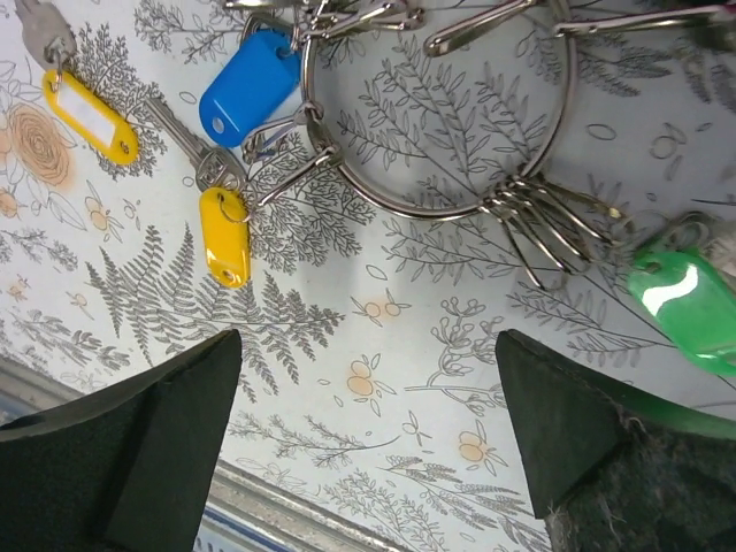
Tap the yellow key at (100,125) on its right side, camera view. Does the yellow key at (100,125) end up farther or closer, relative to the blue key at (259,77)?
Farther.

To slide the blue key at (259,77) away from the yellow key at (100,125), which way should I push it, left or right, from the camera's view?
Right.

